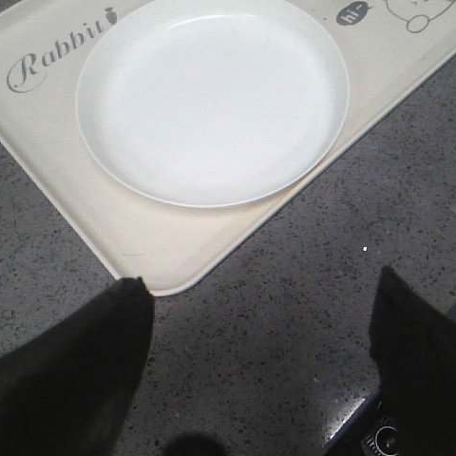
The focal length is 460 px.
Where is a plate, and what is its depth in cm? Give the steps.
Position in the image: (211, 102)
Edges: (76, 103), (347, 103)
Span in the image = 347 − 76 = 271 px
Real span ≈ 18.3 cm
Distance from the camera = focal length × real span ÷ span in the image = 460 × 18.3 ÷ 271 = 31.1 cm
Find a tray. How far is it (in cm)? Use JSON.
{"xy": [21, 59], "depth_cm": 35.8}
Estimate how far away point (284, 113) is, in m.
0.33
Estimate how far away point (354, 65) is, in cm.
34.8
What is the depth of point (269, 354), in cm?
26.2
